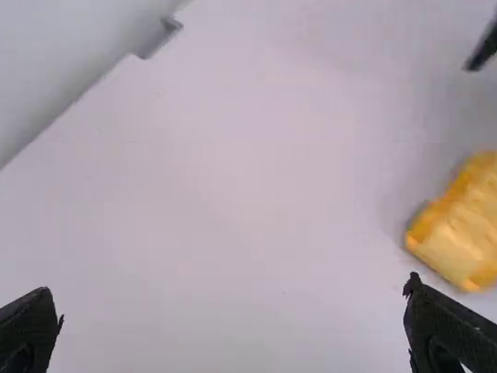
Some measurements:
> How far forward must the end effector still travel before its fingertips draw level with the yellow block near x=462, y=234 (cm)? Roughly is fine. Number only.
11
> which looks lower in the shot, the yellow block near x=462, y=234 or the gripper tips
the gripper tips
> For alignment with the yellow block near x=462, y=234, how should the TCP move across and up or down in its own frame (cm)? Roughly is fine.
right by 14 and down by 6
